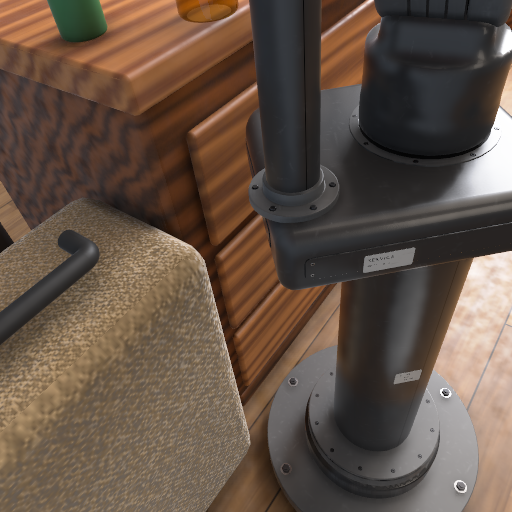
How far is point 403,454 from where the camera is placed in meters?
0.95

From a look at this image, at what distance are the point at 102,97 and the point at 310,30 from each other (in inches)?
12.33

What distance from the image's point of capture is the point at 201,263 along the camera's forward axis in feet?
2.10

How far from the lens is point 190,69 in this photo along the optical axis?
573mm

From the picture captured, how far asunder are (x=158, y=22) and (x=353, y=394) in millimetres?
673

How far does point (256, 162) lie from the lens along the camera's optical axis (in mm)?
515

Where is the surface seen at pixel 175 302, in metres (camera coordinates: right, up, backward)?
(-0.106, -0.061, -0.609)

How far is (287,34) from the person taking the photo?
0.33 meters

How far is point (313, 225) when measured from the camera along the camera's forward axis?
0.43 meters

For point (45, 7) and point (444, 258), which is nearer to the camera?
point (444, 258)

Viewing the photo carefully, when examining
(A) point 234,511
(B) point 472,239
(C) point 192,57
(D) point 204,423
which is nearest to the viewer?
(B) point 472,239

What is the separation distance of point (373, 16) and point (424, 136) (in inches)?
23.31

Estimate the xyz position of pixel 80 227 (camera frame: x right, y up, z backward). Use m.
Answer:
(-0.257, 0.042, -0.676)

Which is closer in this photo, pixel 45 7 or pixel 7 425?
pixel 7 425

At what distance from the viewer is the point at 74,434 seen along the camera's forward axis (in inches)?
21.29

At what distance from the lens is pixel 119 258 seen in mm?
624

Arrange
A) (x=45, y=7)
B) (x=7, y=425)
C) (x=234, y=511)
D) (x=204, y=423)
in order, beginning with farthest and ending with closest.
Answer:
1. (x=234, y=511)
2. (x=204, y=423)
3. (x=45, y=7)
4. (x=7, y=425)

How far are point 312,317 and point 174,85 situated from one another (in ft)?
3.09

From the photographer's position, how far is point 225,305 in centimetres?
90.4

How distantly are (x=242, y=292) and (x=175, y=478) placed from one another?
0.35 meters

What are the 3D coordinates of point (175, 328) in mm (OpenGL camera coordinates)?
(-110, -99, -631)

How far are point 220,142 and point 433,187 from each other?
335 mm

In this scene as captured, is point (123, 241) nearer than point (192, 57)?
No
